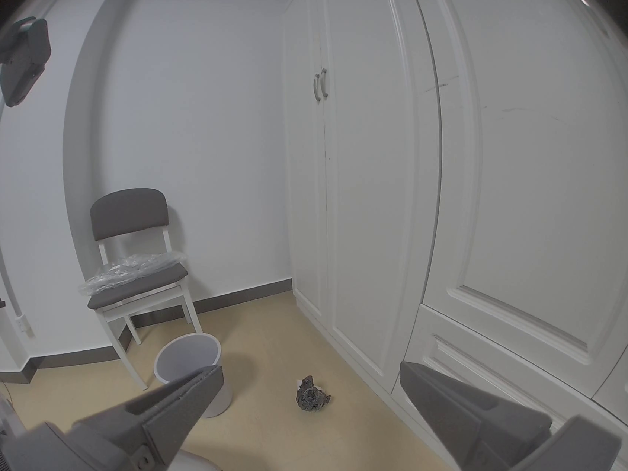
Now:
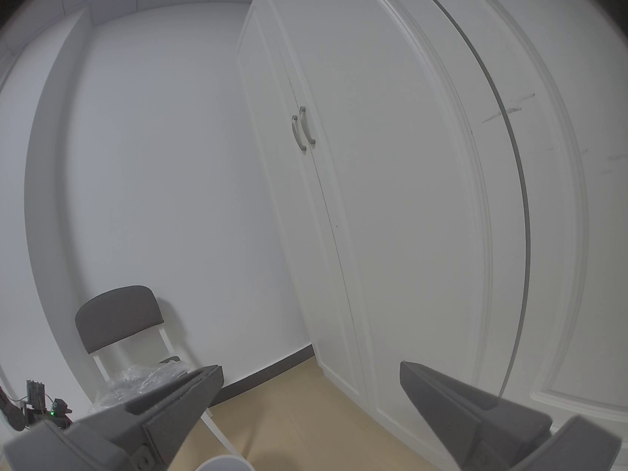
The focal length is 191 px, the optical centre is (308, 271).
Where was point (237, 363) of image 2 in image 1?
[224, 280]
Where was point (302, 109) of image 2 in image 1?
[324, 70]
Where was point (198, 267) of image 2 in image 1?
[209, 186]
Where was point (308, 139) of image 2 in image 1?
[323, 93]
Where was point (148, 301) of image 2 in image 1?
[159, 204]
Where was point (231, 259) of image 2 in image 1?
[239, 184]
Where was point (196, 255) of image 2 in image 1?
[210, 175]
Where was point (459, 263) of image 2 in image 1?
[399, 180]
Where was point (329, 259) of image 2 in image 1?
[319, 186]
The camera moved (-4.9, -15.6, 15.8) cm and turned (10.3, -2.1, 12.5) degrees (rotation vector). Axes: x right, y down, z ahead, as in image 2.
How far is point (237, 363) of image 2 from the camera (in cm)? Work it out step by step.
In image 1: (224, 280)
Lens distortion: too large to triangulate
Depth ≈ 99.0 cm
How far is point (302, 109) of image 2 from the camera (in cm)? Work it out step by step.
In image 1: (324, 70)
Lens distortion: too large to triangulate
Depth ≈ 39.1 cm
